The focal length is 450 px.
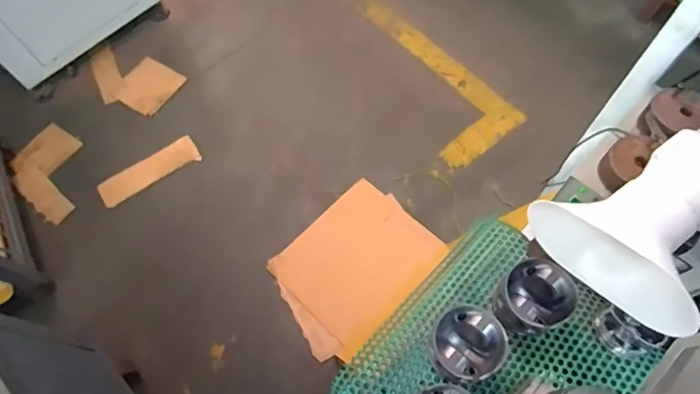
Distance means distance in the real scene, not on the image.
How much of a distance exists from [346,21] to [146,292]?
55.73 inches

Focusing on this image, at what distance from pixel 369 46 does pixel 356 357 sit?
166.1 cm

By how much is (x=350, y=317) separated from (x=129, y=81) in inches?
52.64

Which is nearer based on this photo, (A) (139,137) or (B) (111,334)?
(B) (111,334)

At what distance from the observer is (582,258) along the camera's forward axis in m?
0.51

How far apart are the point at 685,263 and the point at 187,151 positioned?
156.6cm

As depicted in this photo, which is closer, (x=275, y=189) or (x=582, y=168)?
(x=582, y=168)

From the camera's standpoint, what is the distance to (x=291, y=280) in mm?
1485

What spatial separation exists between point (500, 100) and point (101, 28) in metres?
1.65

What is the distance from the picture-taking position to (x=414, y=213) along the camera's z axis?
1.57m

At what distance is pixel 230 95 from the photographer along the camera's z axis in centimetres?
188.4

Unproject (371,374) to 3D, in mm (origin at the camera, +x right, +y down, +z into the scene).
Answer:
(29, 243, 616)

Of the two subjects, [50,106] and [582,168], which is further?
[50,106]

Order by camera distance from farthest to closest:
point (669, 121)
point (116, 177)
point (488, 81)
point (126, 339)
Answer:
1. point (488, 81)
2. point (116, 177)
3. point (126, 339)
4. point (669, 121)

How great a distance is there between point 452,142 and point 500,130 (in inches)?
6.99

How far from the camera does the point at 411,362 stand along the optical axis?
0.62 m

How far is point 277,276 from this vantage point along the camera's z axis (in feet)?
4.91

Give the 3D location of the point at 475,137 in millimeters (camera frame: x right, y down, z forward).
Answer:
(471, -222, 1710)

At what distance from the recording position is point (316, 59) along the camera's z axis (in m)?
2.03

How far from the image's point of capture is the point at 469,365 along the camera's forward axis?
22.55 inches

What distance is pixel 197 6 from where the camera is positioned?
6.742ft

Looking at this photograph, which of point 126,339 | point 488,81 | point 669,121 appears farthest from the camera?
point 488,81

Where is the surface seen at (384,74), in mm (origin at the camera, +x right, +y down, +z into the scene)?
(152, -536, 1999)
